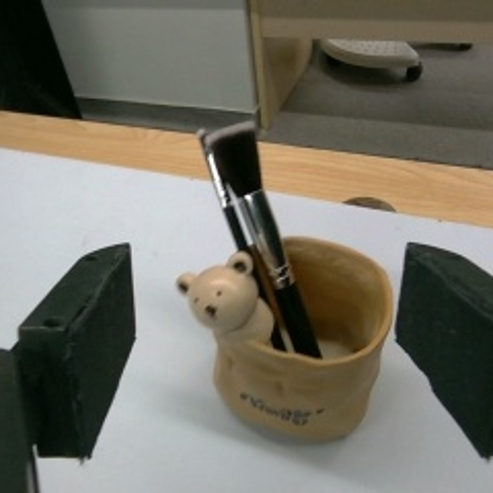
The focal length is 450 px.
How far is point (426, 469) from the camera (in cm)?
20.5
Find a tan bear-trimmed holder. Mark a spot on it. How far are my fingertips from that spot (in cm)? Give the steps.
Where the fingertips would meet: pixel (264, 272), depth ≈ 11.2 cm
Tan bear-trimmed holder: pixel (298, 395), depth ≈ 18.5 cm
Forward = object depth - fingertip depth = 18.5 - 11.2 = 7.3 cm
Right of the fingertips ≈ 2.0 cm
Down from the fingertips ≈ 5.6 cm
Distance = √(forward² + right² + down²) = √(7.3² + 2.0² + 5.6²) = 9.4 cm
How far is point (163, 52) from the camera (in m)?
1.495
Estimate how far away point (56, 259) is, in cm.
34.1
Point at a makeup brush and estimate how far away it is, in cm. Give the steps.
Position in the image: (231, 142)
Edges: (227, 128), (309, 318)
Size in the image = √((309 - 227)² + (318 - 128)²) = 207 px
True size ≈ 9.5 cm
Distance from the camera = focal length · true size / size in the image = 450 · 9.5 / 207 = 20.7 cm
